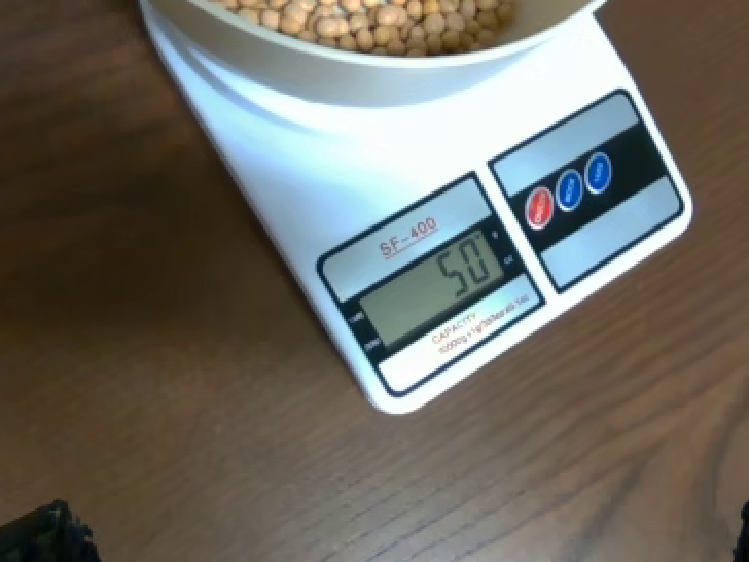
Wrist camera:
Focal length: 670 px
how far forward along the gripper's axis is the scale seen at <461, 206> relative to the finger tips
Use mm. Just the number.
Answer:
161
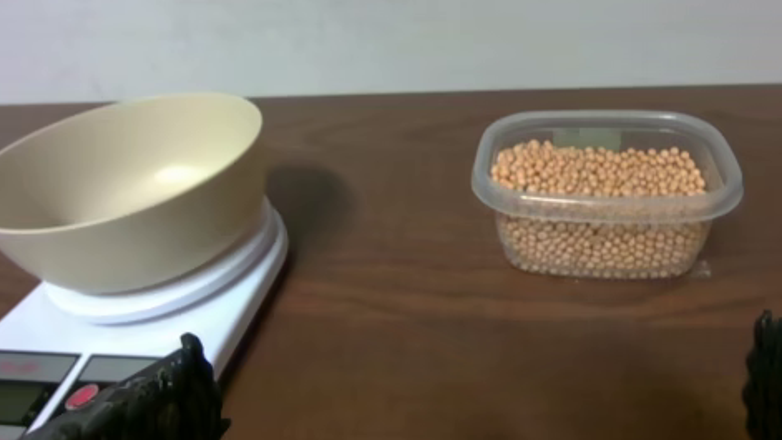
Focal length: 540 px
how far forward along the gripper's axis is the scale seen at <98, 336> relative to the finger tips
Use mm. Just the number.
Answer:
173
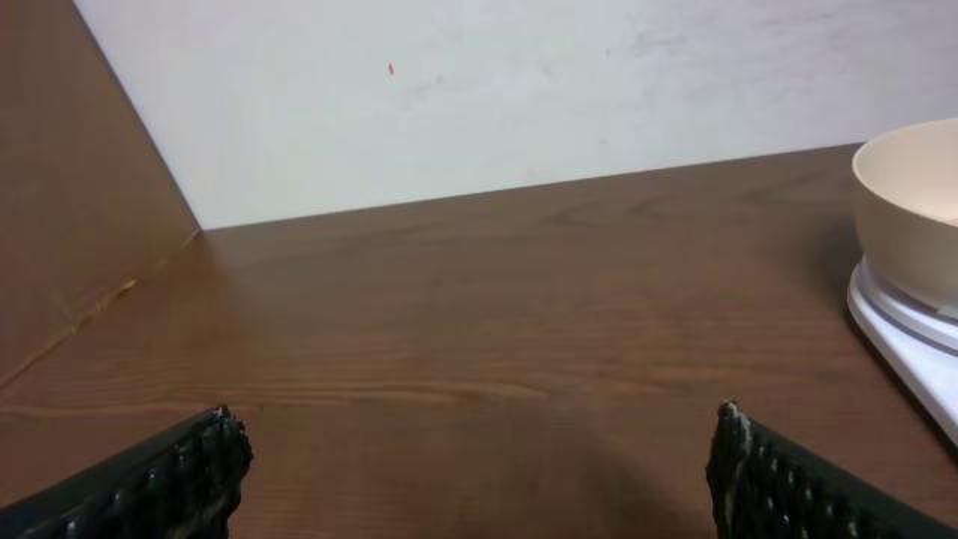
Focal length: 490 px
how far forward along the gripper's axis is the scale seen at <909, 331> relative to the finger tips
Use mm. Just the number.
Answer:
148
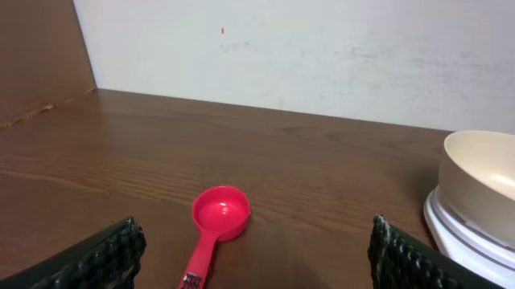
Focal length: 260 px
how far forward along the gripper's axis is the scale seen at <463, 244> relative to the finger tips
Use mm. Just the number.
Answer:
123
